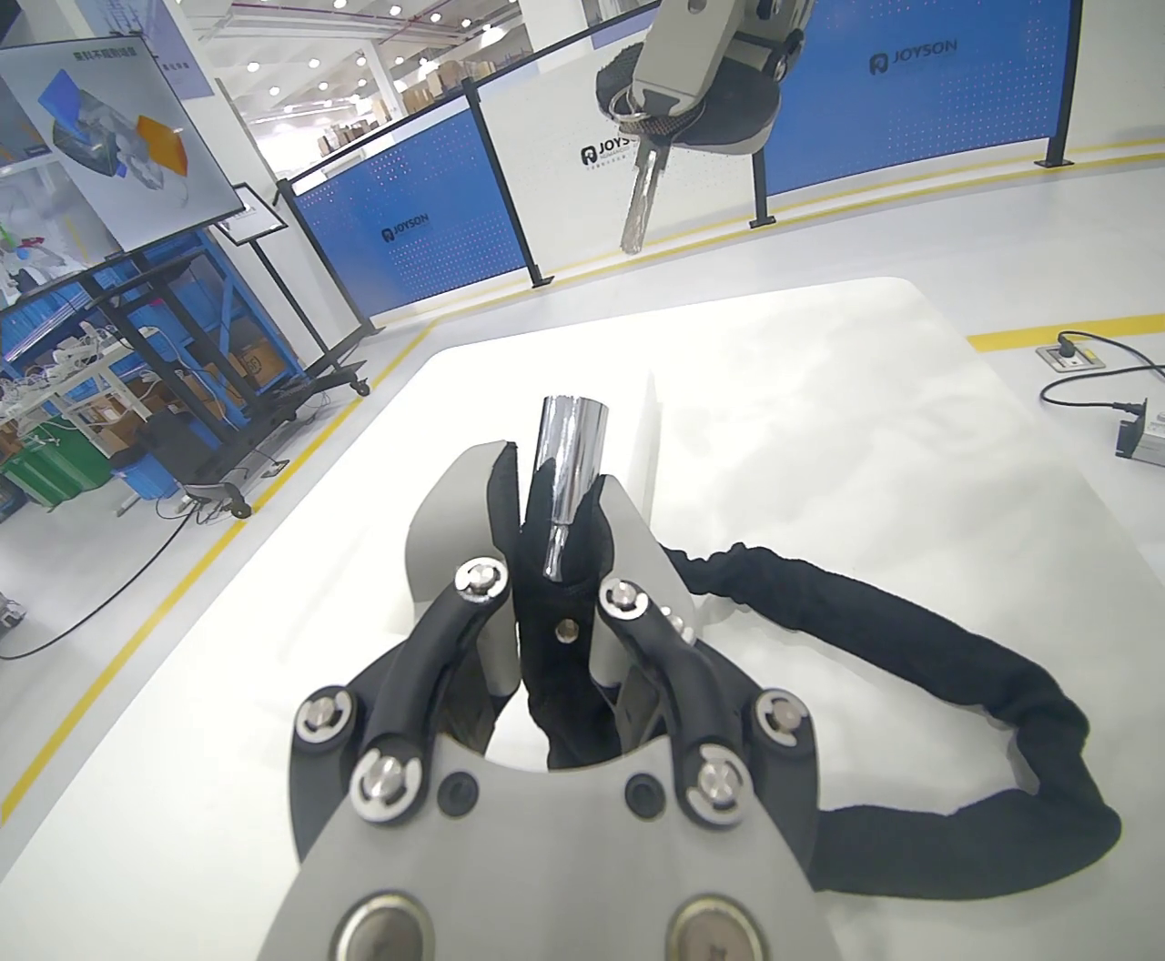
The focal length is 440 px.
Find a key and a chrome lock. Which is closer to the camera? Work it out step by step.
Key: at (642, 195), depth: about 15.0 cm
Chrome lock: at (572, 456), depth: about 11.5 cm
Depths: 11.5 < 15.0
Closer: chrome lock
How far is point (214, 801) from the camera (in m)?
0.223
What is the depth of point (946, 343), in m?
0.341
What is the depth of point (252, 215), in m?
2.494
